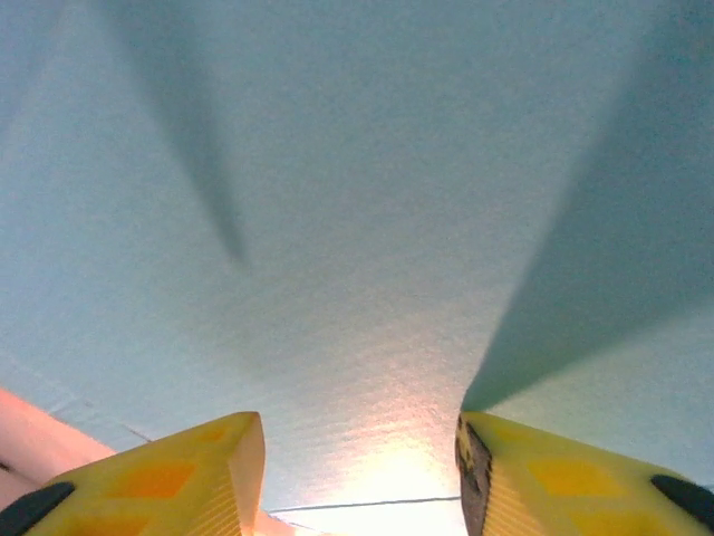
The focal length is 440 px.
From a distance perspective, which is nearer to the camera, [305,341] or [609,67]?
[609,67]

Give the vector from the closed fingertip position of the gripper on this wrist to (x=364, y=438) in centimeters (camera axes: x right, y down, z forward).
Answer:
(0.2, 0.8, 1.9)

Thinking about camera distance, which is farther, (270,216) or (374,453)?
(374,453)

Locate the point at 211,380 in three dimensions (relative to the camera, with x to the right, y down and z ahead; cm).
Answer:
(-3.7, 2.9, 11.5)

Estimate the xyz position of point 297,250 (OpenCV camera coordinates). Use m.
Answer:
(-0.009, -0.003, 0.075)

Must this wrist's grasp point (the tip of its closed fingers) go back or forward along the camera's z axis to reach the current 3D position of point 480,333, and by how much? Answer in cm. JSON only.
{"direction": "back", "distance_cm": 1.7}

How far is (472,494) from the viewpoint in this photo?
8.2 cm

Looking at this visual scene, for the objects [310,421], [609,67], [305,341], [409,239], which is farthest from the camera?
[310,421]

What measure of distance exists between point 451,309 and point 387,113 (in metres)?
0.034

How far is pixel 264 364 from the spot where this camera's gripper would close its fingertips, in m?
0.027

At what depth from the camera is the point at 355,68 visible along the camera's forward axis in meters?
0.054

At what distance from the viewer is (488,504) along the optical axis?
7.3cm

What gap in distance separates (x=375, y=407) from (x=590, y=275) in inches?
2.24

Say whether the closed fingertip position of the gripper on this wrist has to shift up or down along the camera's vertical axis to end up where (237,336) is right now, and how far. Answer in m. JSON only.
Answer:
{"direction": "up", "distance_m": 0.020}

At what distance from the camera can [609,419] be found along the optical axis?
8.1cm

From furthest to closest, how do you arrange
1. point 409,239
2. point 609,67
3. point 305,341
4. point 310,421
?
1. point 310,421
2. point 305,341
3. point 409,239
4. point 609,67

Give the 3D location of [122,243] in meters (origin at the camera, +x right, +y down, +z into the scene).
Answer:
(-0.047, -0.005, 0.089)

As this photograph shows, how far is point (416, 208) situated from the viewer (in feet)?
0.208

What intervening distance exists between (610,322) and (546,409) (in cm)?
2.6

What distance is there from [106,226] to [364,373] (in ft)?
0.198

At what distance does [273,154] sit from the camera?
0.212ft

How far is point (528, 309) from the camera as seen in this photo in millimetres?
69

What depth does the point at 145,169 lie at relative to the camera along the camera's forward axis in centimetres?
7.4

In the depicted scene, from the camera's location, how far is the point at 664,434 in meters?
0.079

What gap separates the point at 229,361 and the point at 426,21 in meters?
0.085

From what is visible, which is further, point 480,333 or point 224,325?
point 224,325

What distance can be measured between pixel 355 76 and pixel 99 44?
1.50 inches
